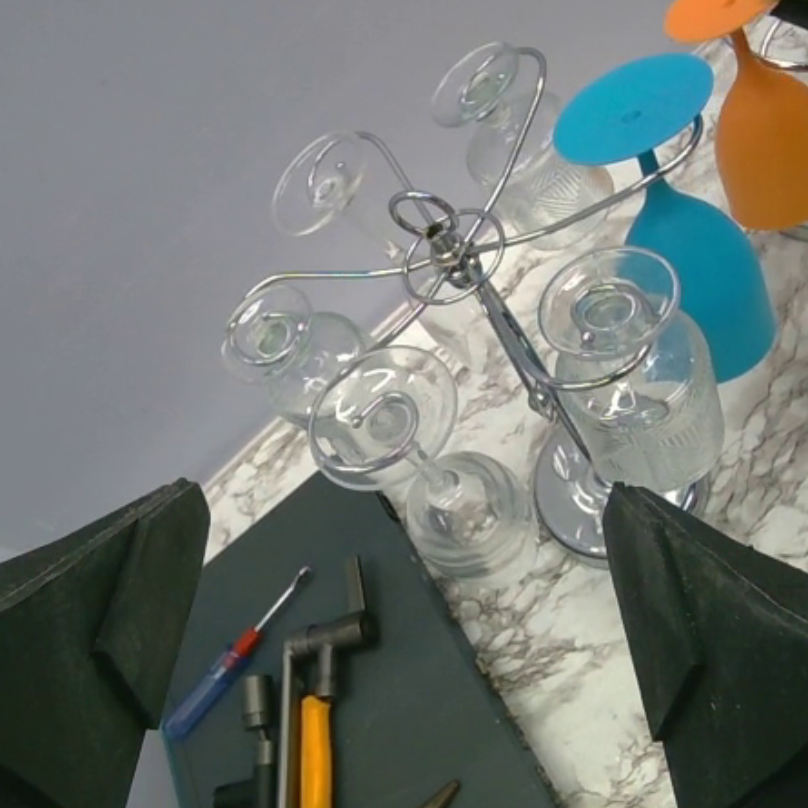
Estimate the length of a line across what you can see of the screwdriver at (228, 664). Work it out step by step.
Actual size ≈ 19.7 cm
Edge pixels: (169, 737), (310, 566)
Size in pixels = √((310 - 169)² + (737 - 566)²) = 222 px
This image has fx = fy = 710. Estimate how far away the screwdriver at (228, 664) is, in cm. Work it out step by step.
Distance from the camera = focal length · actual size / size in pixels = 710 · 19.7 / 222 = 63.0 cm
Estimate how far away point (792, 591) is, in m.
0.088
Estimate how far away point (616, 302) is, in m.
0.285
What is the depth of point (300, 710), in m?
0.581
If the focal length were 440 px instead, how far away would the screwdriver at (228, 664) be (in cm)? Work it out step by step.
Distance from the camera = focal length · actual size / size in pixels = 440 · 19.7 / 222 = 39.0 cm
